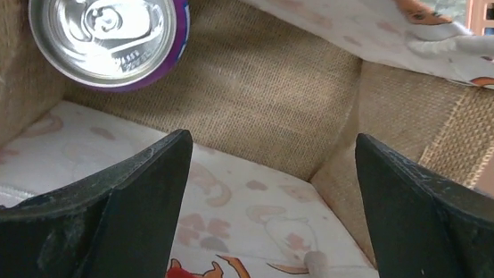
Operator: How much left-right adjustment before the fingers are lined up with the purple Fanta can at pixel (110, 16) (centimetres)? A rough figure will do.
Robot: left by 7 cm
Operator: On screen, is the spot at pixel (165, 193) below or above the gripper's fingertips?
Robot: below
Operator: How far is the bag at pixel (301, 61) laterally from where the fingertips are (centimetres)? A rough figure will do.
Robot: right by 2 cm
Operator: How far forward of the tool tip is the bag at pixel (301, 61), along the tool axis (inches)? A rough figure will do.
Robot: 5 in
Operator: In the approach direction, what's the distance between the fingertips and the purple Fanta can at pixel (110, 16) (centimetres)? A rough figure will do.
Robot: 3 cm
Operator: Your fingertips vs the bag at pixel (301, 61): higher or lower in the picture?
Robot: lower
